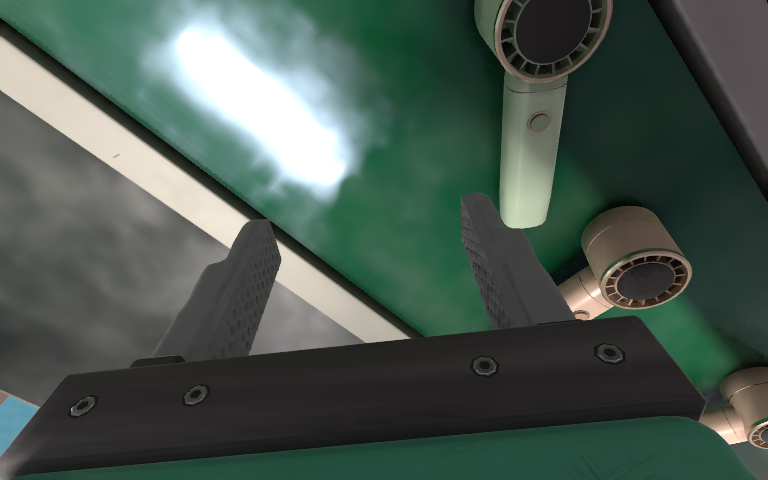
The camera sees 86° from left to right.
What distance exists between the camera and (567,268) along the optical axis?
32.8 cm

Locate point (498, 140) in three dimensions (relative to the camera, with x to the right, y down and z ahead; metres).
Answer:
(0.075, -0.065, 0.274)

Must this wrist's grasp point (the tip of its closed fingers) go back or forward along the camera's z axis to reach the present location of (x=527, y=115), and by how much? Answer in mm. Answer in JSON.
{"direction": "forward", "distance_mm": 60}

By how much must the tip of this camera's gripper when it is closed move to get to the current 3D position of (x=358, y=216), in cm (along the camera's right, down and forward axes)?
(-1.2, -1.2, 13.7)

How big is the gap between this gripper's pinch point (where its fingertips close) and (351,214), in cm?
13.8

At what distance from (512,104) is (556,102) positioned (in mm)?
22

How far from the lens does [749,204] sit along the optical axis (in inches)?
11.83

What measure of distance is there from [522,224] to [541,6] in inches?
5.20

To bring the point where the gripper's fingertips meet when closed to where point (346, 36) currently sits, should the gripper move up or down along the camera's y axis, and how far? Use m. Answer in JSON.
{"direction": "up", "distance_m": 0.113}

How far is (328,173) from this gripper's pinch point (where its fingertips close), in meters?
0.13

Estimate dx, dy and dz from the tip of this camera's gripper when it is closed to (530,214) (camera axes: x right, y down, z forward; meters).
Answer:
(0.102, -0.012, 0.106)

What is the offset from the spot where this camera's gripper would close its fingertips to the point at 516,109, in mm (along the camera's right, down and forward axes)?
(78, -66, 60)

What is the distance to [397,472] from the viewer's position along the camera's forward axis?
0.06 m

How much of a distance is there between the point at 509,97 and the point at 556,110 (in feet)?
0.09

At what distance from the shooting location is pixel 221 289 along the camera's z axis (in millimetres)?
122

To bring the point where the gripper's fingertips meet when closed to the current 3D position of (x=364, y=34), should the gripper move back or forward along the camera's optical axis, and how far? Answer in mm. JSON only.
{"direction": "forward", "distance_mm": 76}

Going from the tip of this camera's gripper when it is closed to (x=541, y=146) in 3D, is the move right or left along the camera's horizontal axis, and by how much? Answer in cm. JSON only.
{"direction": "right", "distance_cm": 9.6}

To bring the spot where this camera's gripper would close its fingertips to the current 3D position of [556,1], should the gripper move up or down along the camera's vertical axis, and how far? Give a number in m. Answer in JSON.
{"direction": "up", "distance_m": 0.101}

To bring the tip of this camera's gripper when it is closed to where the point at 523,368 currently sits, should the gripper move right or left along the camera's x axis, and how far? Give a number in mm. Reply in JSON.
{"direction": "right", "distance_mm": 30}

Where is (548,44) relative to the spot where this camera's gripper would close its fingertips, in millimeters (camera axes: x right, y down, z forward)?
(84, -88, 32)
